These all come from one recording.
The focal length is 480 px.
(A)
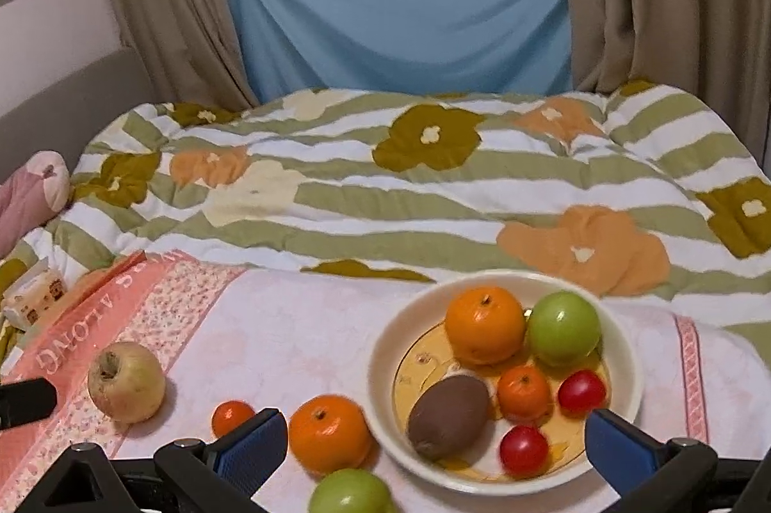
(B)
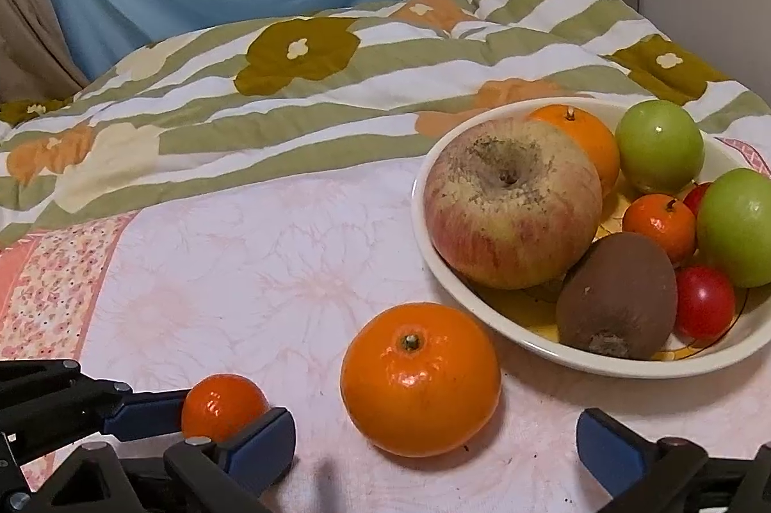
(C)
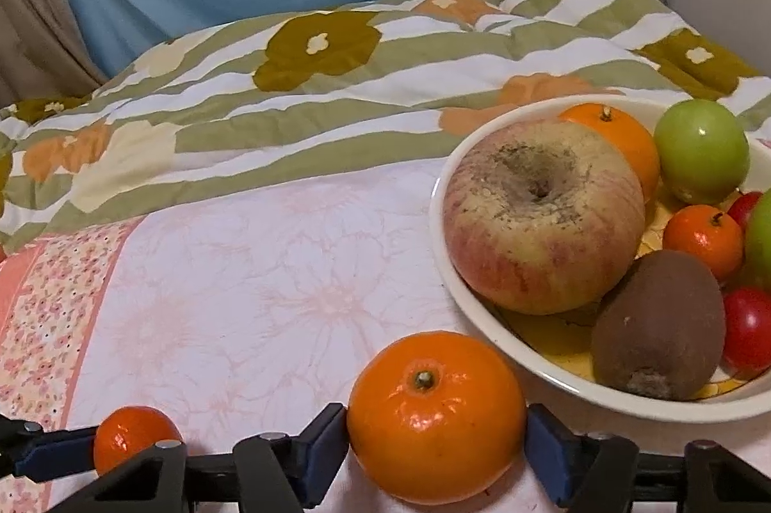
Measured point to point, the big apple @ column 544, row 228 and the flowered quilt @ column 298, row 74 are 767mm apart.
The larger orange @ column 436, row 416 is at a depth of 134mm.
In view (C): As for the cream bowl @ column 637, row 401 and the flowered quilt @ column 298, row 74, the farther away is the flowered quilt.
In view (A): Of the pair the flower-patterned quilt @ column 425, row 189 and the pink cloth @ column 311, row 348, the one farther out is the flower-patterned quilt.
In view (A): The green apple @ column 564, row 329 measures 55mm across.
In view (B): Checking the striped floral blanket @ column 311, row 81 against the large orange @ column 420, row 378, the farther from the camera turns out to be the striped floral blanket.
